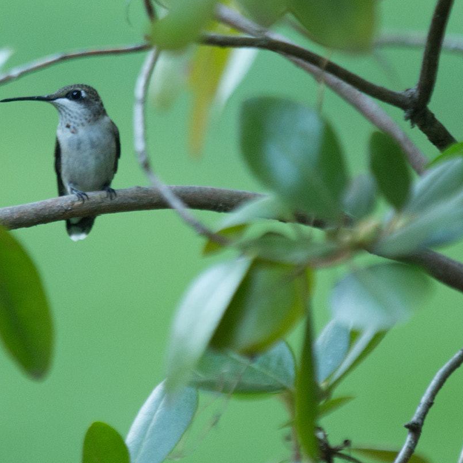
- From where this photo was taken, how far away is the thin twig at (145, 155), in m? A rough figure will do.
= 0.48
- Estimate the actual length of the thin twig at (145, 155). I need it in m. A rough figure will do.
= 0.08
